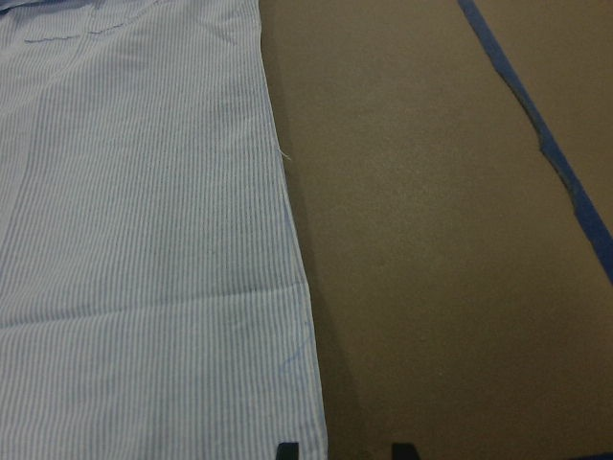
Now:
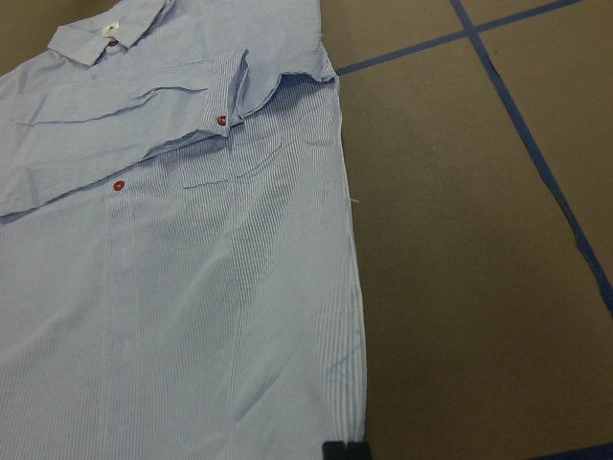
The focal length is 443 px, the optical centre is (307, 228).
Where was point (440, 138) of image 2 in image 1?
[366, 21]
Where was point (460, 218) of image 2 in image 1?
[377, 109]
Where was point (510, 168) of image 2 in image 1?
[456, 55]
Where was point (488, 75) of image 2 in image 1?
out of view
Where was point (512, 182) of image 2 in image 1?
[457, 71]
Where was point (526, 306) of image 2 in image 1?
[459, 225]
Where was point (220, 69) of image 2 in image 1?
out of view
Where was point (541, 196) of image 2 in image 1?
[495, 89]
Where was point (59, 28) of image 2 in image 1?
out of view
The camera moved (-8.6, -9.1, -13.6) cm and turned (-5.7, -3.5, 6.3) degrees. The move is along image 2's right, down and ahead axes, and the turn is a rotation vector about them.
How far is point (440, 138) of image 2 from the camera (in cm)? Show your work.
Same point in image 1: (366, 21)
Lens distortion: small
Corrected for the turn = (366, 21) rotated by (5.7, 3.5, -6.3) degrees = (371, -45)
Parallax in y = -45 - 138 = -183 px
Pixels from centre = -45 - 228 = -273 px
Depth = (focal length · move down - pixels from centre · move ahead) / parallax = (443 · (-9.1) - (-273) · (-13.6)) / (-183) = (-4031.3 - 3712.8) / (-183) = -7744.1 / (-183) = 42.3 cm
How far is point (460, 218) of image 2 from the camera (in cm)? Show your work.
Same point in image 1: (377, 109)
Lens distortion: small
Corrected for the turn = (377, 109) rotated by (5.7, 3.5, -6.3) degrees = (391, 50)
Parallax in y = 50 - 218 = -168 px
Pixels from centre = 50 - 228 = -178 px
Depth = (focal length · move down - pixels from centre · move ahead) / parallax = (443 · (-9.1) - (-178) · (-13.6)) / (-168) = (-4031.3 - 2420.8) / (-168) = -6452.1 / (-168) = 38.4 cm
